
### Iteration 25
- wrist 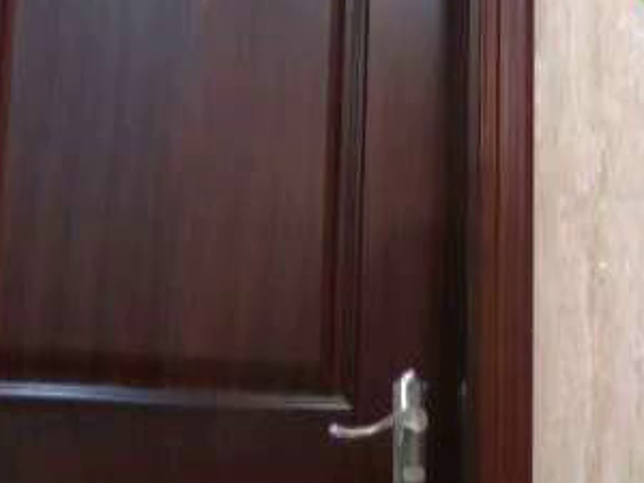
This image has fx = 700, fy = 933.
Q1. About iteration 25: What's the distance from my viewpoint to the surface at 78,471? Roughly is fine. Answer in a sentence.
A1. Its depth is about 80 cm.

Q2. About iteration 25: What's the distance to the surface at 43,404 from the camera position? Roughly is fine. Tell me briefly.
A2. Looks like 80 cm.


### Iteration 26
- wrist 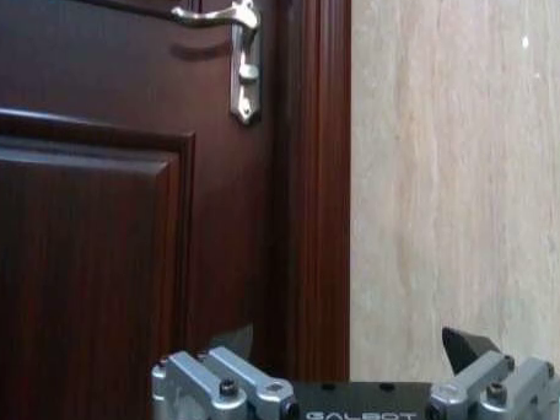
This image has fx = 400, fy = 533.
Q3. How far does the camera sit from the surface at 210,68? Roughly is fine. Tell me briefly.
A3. Approximately 58 cm.

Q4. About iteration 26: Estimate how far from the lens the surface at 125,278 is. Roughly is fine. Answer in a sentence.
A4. I'd say 53 cm.

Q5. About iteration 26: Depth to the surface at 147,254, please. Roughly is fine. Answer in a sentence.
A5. It's roughly 54 cm from the lens.


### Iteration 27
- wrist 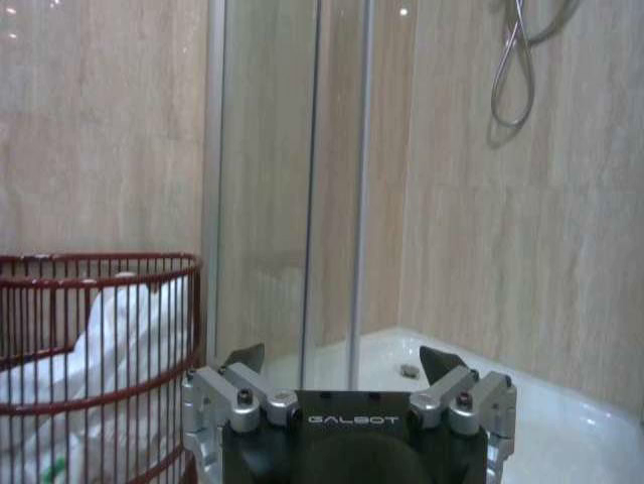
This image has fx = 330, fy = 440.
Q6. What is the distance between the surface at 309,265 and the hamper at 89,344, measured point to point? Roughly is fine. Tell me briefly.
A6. ~34 cm

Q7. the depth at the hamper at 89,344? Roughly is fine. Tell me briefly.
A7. Somewhere near 49 cm.

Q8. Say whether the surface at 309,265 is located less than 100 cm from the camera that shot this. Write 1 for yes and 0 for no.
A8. 1

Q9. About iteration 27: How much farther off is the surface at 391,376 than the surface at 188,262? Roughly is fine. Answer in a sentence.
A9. It's 30 cm deeper.

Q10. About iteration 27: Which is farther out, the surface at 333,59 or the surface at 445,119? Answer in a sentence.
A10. It's the surface at 445,119.

